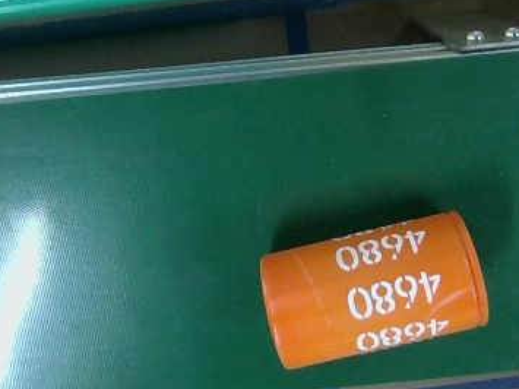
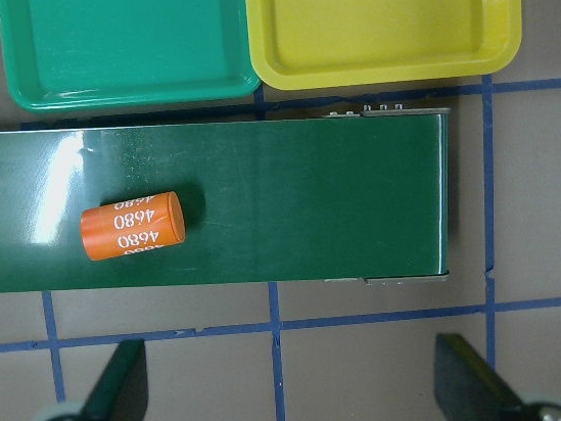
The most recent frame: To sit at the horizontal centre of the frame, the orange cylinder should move right.
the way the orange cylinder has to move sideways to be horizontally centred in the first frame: left.
